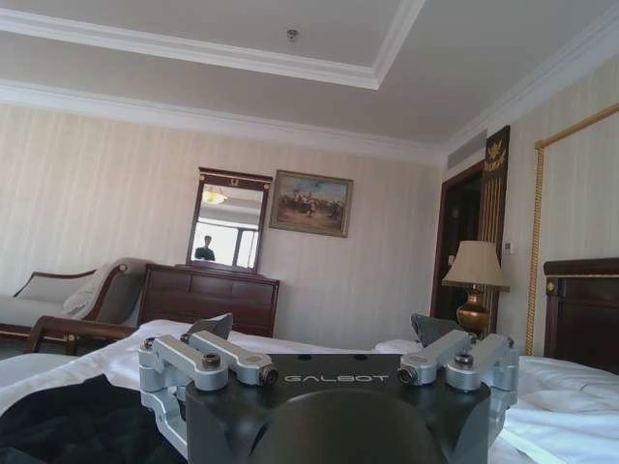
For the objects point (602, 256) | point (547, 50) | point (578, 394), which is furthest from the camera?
point (547, 50)

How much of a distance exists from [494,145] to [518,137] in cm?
27.2

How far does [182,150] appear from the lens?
3812 millimetres

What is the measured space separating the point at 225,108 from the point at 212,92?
326mm

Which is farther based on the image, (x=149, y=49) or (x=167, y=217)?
(x=167, y=217)

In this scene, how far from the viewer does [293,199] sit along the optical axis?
3.835 meters

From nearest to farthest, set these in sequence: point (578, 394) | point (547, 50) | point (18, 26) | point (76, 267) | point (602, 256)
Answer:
point (578, 394), point (602, 256), point (547, 50), point (18, 26), point (76, 267)

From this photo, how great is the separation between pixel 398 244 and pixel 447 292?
66.0 centimetres

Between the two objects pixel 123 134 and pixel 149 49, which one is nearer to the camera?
pixel 149 49

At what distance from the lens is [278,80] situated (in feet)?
10.106

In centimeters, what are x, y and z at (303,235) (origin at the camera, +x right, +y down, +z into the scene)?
(-1.9, 0.6, 381.2)

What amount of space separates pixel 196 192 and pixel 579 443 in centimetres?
352.4

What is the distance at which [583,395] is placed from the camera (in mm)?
967

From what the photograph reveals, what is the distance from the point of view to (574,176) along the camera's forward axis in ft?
6.882

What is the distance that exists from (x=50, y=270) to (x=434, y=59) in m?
3.795

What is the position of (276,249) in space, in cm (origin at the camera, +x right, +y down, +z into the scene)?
(-28.8, 15.0, 377.7)

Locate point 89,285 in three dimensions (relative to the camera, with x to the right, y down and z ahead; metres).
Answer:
(-1.822, 0.431, 3.178)

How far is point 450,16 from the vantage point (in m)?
2.153

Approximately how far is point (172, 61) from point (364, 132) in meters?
1.919

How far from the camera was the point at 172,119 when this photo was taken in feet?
12.584

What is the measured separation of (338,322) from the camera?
373.8cm

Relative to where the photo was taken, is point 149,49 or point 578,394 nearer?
point 578,394

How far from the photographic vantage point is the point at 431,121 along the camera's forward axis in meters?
3.464
